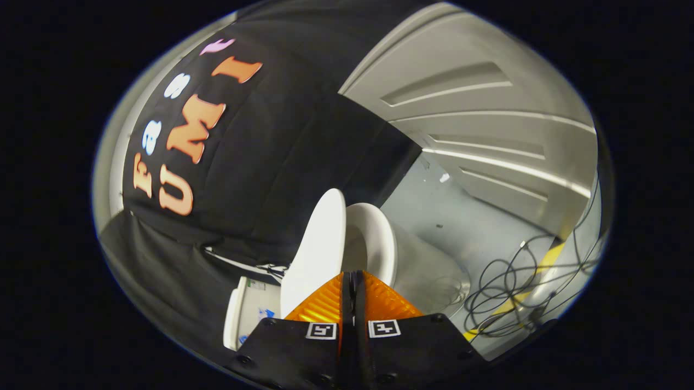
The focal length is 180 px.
Of the point at column 275, row 322 and the tank at pixel column 247, row 312, which lies nearer to the camera?
Answer: the point at column 275, row 322
Depth reading at the point at column 454, row 156? Use cm. No need to be exact.
Answer: 26 cm
I want to know how far the point at column 504, row 214 is from the camera. Use cm. No need to be exact.
Answer: 32 cm
The point at column 291, row 323 is how far from the tank at pixel column 247, row 312? Use cm. No need to be exact.
Answer: 60 cm
What's the depth to the point at column 440, row 150? Use cm. No need to be exact.
Answer: 30 cm
Can you see whether the point at column 291, row 323 or the point at column 398, row 126 is farther from the camera?
Answer: the point at column 398, row 126
i need the depth for the point at column 235, row 318
Use cm. No need to be exact.
Answer: 35 cm
